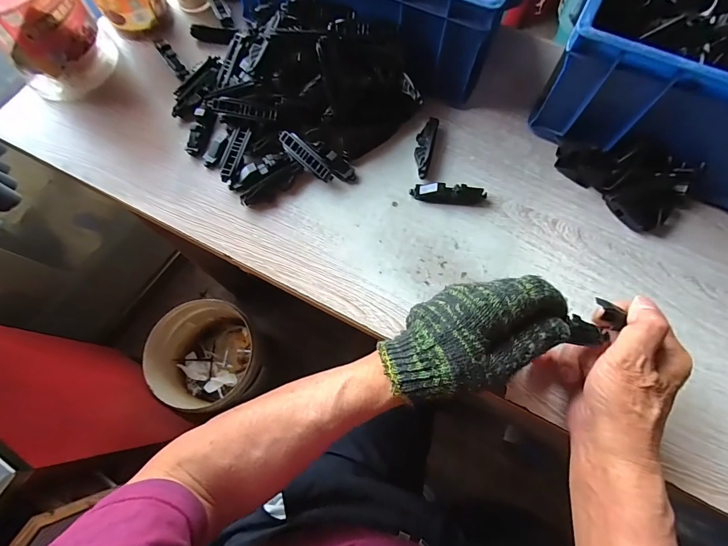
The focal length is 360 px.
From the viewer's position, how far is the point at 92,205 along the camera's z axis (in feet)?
3.639

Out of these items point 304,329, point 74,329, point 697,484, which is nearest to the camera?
point 697,484

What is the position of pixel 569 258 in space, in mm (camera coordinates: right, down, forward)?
(218, -16, 378)

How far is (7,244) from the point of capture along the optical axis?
90.1cm

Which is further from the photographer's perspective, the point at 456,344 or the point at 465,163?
the point at 465,163

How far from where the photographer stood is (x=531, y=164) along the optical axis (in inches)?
16.40

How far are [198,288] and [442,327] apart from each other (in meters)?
1.072

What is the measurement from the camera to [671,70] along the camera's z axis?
1.006 feet

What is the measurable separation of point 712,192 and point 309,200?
444mm

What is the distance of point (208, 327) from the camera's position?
1009 mm

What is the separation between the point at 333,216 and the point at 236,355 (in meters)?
0.742

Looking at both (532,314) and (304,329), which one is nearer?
(532,314)

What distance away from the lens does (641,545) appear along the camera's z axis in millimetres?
232

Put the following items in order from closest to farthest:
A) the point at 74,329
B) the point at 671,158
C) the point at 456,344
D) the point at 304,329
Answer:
the point at 456,344
the point at 671,158
the point at 304,329
the point at 74,329

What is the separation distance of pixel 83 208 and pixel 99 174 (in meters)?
0.921

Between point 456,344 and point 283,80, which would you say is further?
point 283,80

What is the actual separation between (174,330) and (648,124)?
996 millimetres

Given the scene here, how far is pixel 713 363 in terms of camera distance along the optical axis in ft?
1.107

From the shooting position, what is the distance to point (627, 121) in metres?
0.361

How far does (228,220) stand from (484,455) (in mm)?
941

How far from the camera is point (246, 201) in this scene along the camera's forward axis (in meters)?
0.395

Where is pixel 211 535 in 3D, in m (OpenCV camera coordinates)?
(-0.124, 0.214, 0.291)

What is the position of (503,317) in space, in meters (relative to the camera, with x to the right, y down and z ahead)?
(0.105, 0.033, 0.268)
